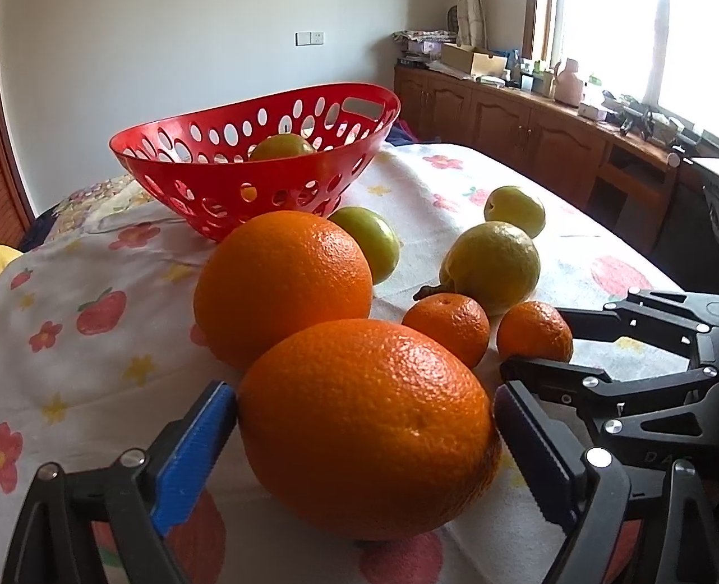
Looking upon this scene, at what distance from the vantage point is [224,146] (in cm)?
32.9

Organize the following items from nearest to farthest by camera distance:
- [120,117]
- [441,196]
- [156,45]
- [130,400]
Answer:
[130,400]
[441,196]
[156,45]
[120,117]

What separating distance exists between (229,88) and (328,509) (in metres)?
2.103

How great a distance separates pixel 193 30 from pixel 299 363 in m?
2.070

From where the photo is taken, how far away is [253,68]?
1606mm

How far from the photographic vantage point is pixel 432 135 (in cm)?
187.0

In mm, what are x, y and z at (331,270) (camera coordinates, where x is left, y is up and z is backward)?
(11, 9, -141)

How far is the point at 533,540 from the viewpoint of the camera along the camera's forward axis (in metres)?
0.106

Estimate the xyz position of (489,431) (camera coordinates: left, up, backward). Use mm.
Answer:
(-39, -42, -93)

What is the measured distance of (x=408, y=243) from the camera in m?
0.270

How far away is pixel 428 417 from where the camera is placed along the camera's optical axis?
3.31 inches

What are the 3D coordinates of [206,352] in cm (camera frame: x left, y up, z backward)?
(9.0, -3.5, -18.6)

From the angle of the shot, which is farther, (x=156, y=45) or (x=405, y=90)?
(x=405, y=90)

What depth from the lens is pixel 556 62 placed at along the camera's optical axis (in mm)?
1381

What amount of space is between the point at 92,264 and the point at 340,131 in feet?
0.917

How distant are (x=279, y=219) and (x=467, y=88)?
68.98 inches

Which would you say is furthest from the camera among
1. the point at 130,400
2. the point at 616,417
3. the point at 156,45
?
the point at 156,45

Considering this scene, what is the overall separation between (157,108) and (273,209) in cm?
194.5

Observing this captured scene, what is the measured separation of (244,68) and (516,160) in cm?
154.3

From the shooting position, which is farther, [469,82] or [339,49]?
[339,49]

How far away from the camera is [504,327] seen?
0.561 ft

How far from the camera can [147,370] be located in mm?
172

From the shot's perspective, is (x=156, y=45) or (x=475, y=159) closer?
(x=475, y=159)
